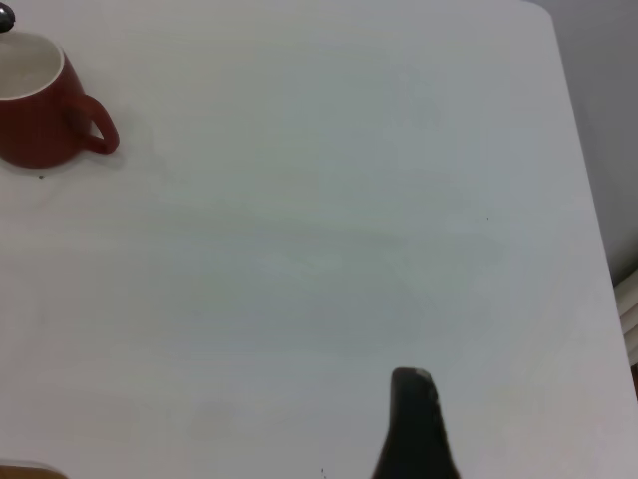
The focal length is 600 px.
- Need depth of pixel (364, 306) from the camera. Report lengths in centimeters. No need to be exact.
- 51 centimeters from the camera.
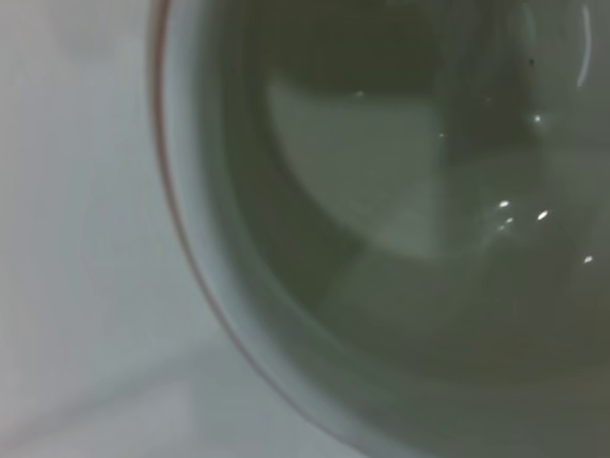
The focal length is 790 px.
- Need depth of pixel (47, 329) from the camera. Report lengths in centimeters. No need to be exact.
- 17 centimeters from the camera.
